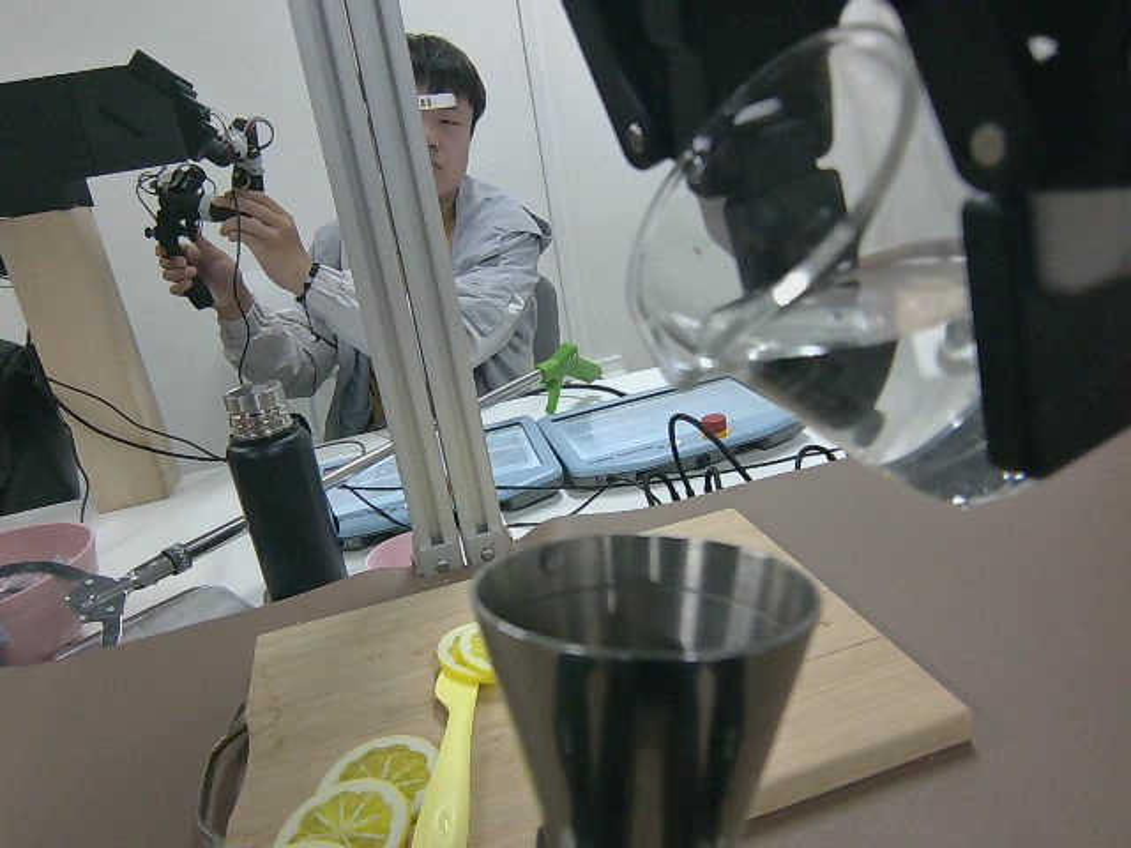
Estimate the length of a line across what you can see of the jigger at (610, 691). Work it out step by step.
Actual size ≈ 4.4 cm
Endpoints: (504, 691), (789, 691)
Size in pixels = 789 − 504 = 285 px
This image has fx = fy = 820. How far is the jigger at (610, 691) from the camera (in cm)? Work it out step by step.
Distance from the camera = focal length × actual size ÷ size in pixels = 820 × 4.4 ÷ 285 = 12.7 cm
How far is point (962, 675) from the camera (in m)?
0.408
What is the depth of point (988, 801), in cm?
33.7
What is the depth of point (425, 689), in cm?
43.8
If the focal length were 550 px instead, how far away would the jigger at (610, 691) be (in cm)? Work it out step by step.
Distance from the camera = focal length × actual size ÷ size in pixels = 550 × 4.4 ÷ 285 = 8.5 cm
